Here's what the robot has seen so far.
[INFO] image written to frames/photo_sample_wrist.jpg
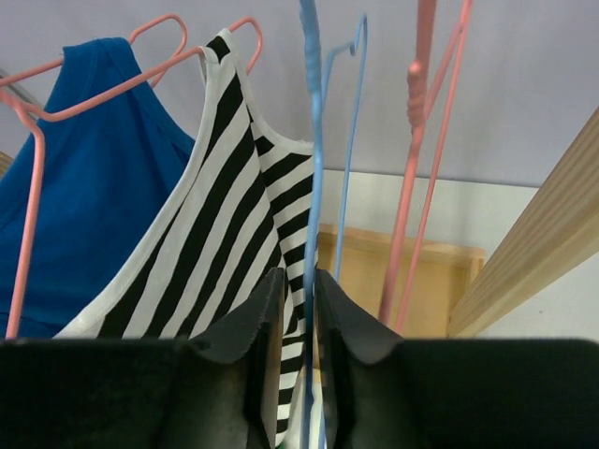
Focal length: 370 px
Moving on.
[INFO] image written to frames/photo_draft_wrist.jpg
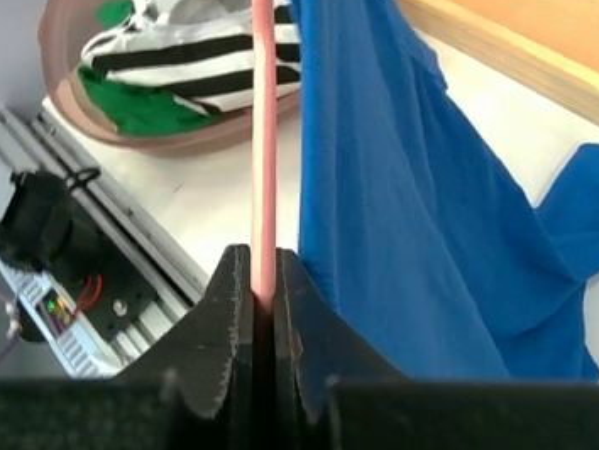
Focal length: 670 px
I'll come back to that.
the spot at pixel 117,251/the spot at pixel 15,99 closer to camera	the spot at pixel 117,251
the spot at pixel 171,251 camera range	681 millimetres
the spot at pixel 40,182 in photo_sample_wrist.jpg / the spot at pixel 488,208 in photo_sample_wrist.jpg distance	623 millimetres
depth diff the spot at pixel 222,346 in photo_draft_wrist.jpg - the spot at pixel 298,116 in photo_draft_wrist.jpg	-563 millimetres
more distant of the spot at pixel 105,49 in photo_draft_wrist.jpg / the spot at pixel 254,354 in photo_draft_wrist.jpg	the spot at pixel 105,49 in photo_draft_wrist.jpg
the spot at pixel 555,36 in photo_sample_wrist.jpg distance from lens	387 millimetres
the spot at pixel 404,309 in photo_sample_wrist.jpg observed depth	559 millimetres
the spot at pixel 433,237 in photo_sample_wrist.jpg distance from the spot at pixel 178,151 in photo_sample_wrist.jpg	428 millimetres
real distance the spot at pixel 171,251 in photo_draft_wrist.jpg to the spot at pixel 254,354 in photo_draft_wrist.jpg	603 millimetres
